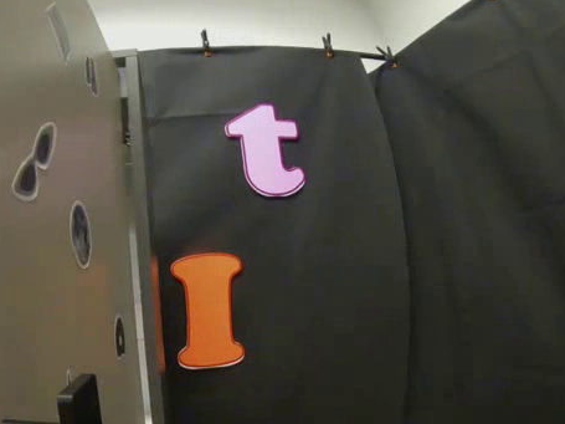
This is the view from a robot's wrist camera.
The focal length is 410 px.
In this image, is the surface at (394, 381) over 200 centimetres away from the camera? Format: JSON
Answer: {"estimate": false}
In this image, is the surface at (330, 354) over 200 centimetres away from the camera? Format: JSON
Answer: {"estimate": false}
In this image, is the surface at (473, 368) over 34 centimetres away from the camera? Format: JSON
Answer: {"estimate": true}
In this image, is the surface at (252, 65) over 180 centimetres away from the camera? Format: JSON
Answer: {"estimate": false}
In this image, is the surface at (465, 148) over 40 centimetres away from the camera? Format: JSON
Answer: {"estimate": true}
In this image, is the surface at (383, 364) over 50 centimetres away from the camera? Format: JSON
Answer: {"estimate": true}
